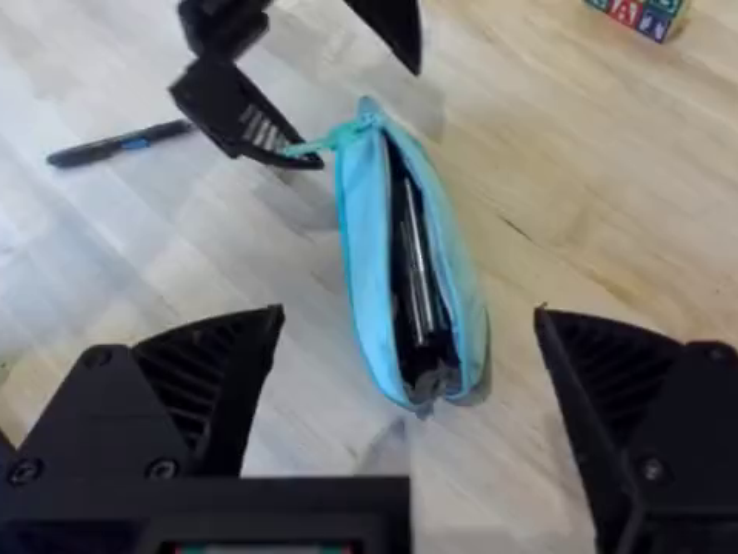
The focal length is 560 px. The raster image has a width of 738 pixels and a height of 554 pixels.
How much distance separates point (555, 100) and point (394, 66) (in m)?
0.151

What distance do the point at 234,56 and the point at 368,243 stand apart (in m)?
0.145

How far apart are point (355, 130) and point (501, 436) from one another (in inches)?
9.21

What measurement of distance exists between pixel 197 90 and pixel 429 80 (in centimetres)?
23.3

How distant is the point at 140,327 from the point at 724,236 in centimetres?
46.3

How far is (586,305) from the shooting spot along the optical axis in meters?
0.414

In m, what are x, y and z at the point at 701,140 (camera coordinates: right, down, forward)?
(0.276, -0.113, 0.448)

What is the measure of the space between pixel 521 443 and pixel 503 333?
0.262 feet

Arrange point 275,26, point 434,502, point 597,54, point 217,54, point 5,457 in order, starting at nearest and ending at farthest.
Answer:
point 217,54 < point 434,502 < point 5,457 < point 597,54 < point 275,26

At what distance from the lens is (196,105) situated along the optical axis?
0.351 m

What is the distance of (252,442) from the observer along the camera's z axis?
1.359ft

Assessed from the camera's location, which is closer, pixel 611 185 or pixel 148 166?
pixel 611 185

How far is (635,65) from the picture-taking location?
0.484m

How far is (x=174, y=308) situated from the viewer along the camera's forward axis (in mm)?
461

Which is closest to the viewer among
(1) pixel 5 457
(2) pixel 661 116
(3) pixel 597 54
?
(1) pixel 5 457

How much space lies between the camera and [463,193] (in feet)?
1.517

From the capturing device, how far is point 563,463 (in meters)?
0.378

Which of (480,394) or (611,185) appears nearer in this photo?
(480,394)

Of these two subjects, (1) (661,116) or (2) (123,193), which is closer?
(1) (661,116)

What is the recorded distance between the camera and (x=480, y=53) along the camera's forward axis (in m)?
0.512

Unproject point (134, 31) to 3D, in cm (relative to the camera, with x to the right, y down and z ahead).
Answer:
(-23.7, -25.0, 58.3)

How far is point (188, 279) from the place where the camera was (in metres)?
0.470

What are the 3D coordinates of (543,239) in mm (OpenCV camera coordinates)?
(138, -30, 438)
